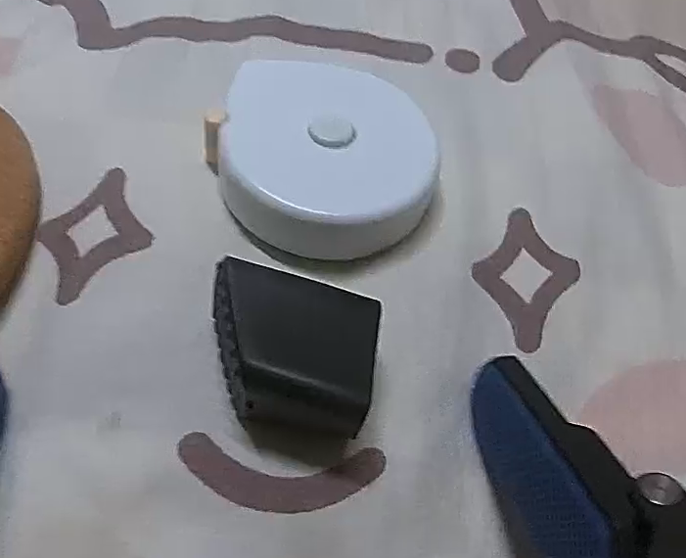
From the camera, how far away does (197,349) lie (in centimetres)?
11.5

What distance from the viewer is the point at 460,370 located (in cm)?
12.0

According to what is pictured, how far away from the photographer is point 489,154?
0.514 ft

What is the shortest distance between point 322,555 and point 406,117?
0.318 ft

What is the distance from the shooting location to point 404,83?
0.556 feet

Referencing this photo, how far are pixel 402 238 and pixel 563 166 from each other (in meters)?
0.056

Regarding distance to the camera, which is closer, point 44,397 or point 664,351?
point 44,397

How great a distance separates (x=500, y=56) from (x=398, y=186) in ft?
0.285

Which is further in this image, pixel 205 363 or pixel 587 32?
pixel 587 32

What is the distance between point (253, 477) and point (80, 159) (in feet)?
0.290

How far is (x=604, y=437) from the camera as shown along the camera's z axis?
0.376 feet

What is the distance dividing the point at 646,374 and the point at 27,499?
12.8 cm

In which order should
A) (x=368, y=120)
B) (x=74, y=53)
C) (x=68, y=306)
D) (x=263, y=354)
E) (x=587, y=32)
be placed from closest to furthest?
(x=263, y=354), (x=68, y=306), (x=368, y=120), (x=74, y=53), (x=587, y=32)

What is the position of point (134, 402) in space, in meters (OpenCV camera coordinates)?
(-0.038, 0.024, 0.106)

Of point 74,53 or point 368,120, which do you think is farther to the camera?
point 74,53

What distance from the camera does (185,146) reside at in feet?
0.472

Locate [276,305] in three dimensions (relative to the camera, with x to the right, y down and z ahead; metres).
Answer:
(-0.011, 0.004, 0.100)

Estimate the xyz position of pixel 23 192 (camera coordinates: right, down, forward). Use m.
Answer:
(-0.071, -0.018, 0.121)

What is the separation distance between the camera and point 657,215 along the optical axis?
0.153m

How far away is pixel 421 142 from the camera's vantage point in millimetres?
136

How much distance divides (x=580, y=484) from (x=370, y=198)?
72mm

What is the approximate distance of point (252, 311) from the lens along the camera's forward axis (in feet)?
0.322

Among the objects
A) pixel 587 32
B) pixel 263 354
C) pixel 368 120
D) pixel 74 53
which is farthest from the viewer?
pixel 587 32
